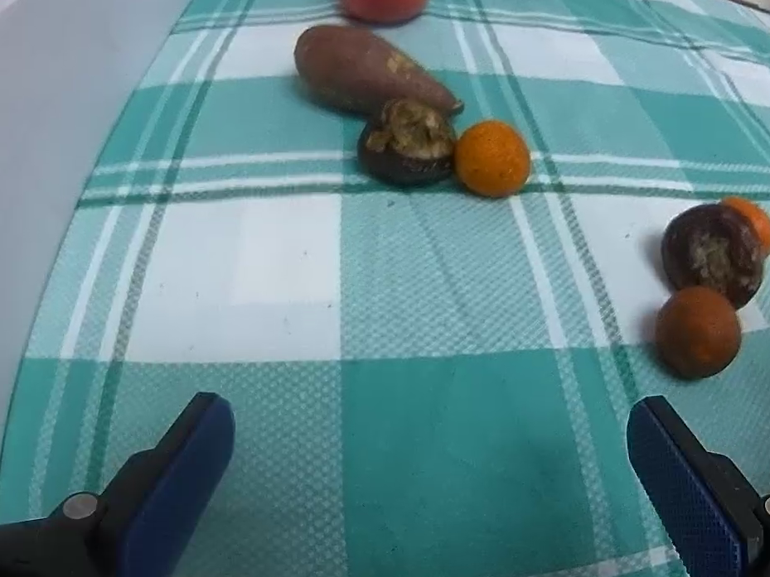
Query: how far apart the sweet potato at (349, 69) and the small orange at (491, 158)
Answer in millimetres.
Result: 82 millimetres
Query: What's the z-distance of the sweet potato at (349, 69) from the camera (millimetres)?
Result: 224 millimetres
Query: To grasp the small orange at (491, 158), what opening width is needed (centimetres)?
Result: 3.1 centimetres
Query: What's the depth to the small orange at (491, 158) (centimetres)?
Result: 19.8 centimetres
